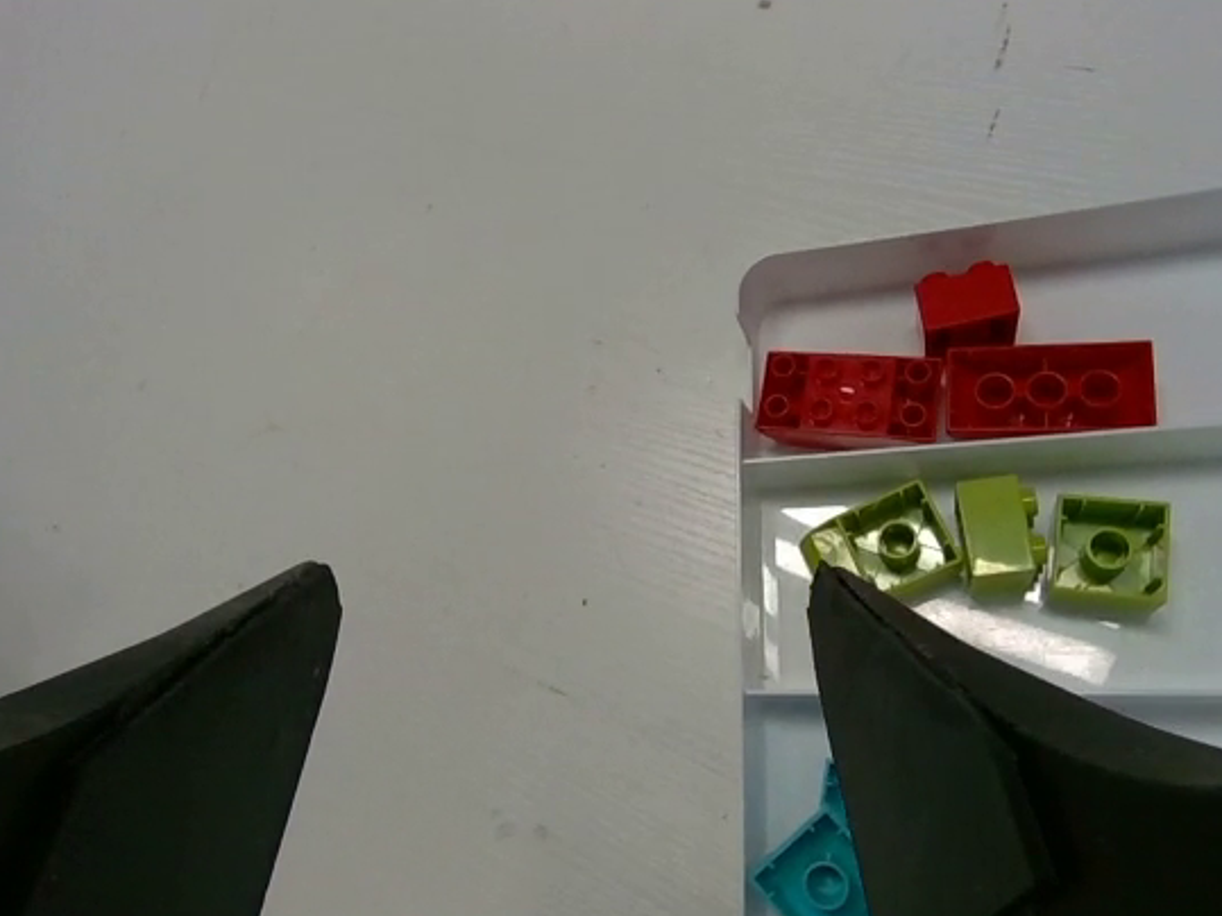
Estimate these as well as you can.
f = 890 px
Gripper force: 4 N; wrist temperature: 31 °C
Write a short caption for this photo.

Toy bricks sorted by colour

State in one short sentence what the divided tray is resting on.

The divided tray is resting on a pale tabletop.

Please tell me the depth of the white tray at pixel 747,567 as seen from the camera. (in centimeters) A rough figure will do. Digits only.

33

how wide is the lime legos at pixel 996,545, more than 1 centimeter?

Yes

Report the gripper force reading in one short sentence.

The gripper force is 4 N.

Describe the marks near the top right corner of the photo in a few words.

Short, dark scuff marks

